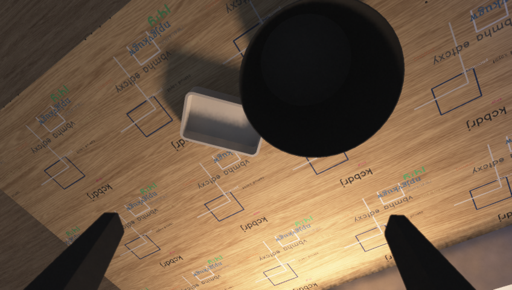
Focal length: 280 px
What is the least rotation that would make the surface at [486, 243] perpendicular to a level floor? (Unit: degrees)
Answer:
around 0 degrees
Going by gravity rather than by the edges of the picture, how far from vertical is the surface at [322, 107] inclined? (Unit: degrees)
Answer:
around 14 degrees
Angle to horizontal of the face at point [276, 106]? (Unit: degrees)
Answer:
around 78 degrees
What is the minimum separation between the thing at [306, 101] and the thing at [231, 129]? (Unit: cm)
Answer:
around 1.8 centimeters
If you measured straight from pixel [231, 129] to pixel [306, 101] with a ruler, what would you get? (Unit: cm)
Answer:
around 17.0 centimeters
